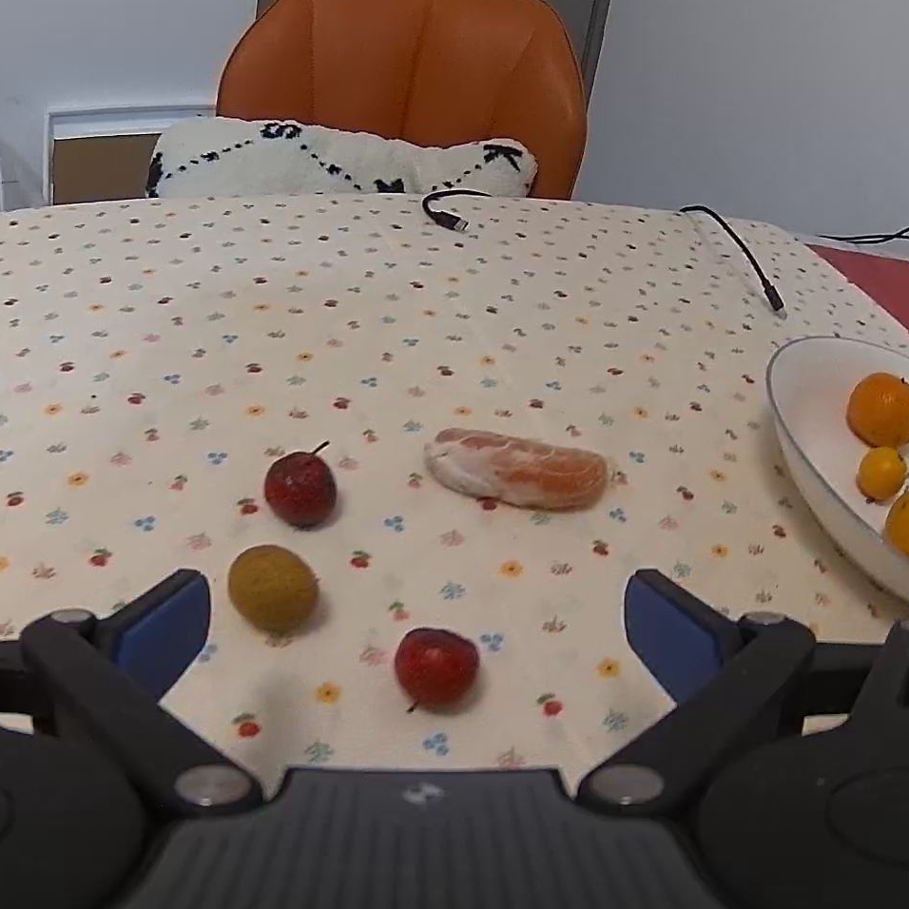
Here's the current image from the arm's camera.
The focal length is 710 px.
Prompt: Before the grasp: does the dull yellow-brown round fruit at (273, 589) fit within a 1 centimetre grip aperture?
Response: No.

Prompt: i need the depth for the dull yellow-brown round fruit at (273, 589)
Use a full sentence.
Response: The depth of the dull yellow-brown round fruit at (273, 589) is 19.5 centimetres.

